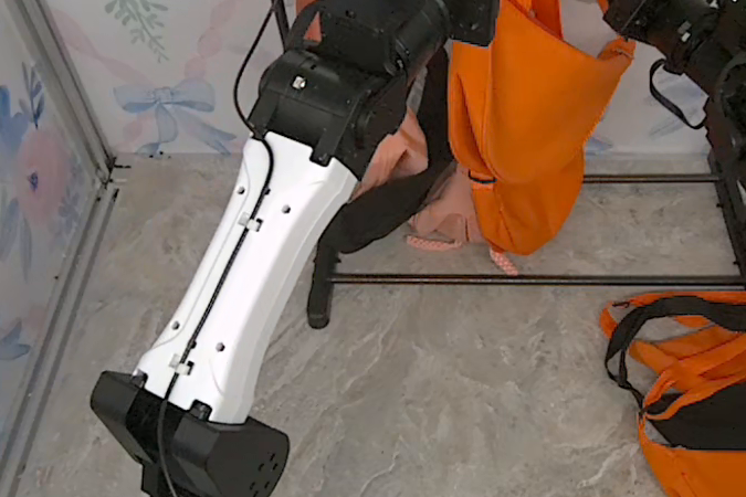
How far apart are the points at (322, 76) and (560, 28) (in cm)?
48.6
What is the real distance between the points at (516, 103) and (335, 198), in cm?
32.1
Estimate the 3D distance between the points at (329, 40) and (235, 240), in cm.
14.9
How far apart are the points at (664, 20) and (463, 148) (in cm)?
22.2
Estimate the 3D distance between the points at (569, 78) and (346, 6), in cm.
34.0
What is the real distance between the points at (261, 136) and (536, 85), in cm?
35.8
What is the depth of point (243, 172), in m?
0.527
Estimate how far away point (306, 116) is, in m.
0.525
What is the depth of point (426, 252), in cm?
112.3
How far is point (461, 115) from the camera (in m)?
0.780
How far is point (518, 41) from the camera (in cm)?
77.4
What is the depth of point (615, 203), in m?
1.190
